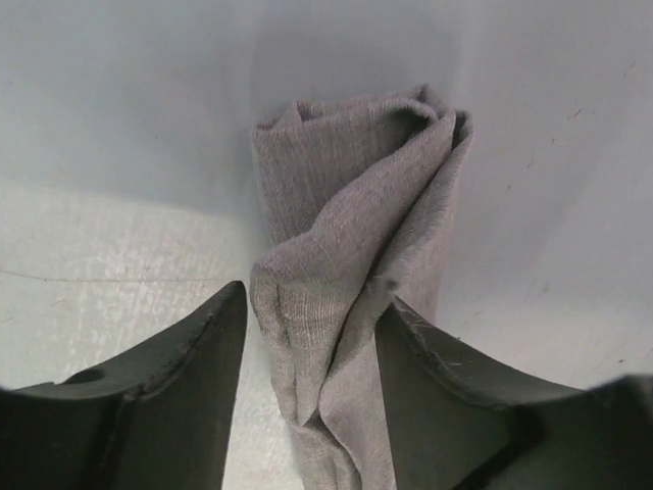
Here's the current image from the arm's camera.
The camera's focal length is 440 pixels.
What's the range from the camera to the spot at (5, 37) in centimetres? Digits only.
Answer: 10.9
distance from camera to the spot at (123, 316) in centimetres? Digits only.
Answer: 16.7
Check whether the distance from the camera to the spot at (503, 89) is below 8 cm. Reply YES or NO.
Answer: NO
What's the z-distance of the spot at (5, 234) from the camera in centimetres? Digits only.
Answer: 13.3
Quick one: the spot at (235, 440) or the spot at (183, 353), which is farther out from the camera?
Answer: spot at (235, 440)
